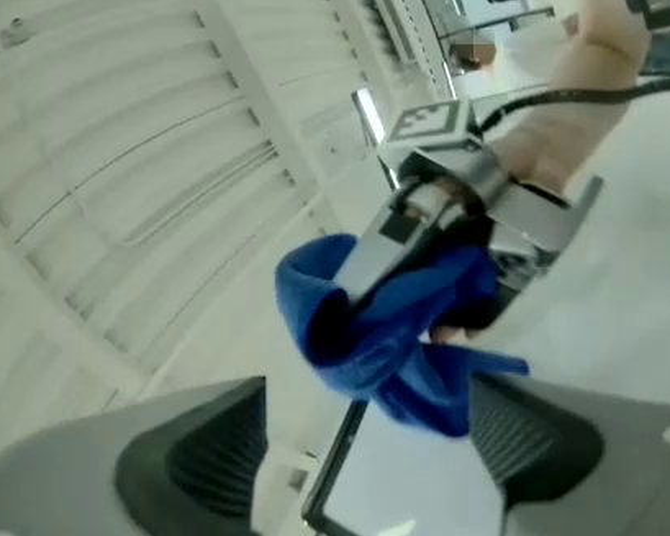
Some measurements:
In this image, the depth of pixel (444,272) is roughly 127 millimeters.
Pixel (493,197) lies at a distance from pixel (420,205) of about 46 millimeters.
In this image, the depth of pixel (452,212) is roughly 131 millimeters.
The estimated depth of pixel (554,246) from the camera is 105 millimeters.
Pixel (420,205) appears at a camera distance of 134 millimeters.
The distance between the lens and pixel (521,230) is 115 millimeters.
